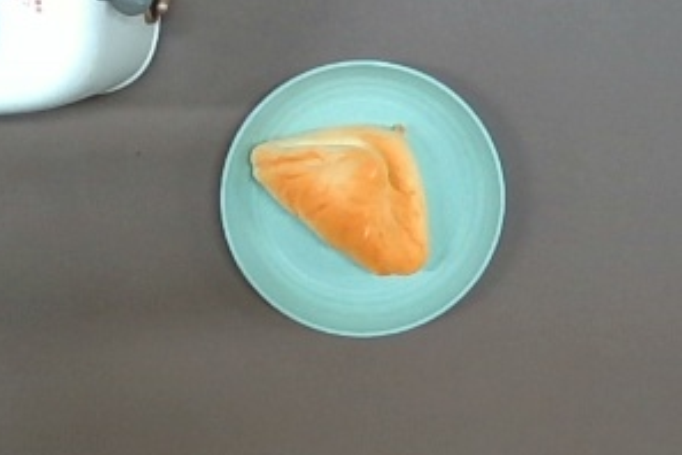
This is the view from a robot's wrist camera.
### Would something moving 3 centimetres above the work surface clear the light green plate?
Yes

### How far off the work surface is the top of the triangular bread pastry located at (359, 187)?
Its top is 4.6 centimetres up.

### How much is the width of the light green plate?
Just about 20.0 centimetres.

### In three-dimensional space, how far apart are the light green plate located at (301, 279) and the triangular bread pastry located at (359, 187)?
9.5 centimetres

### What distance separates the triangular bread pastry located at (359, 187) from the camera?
It's about 59.5 centimetres away.

